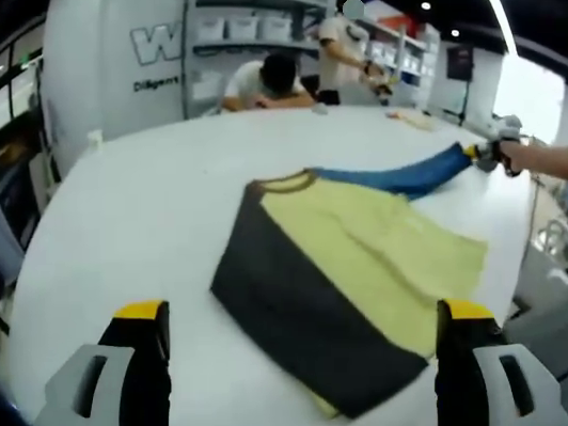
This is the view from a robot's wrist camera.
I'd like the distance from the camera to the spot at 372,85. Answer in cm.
roughly 145.3 cm
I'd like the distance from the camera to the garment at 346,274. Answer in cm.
roughly 27.8 cm
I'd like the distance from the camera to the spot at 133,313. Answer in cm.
roughly 8.5 cm
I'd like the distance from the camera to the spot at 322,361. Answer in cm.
roughly 18.3 cm
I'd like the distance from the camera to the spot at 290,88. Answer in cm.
roughly 116.1 cm
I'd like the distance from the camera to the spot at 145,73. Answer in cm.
roughly 182.2 cm
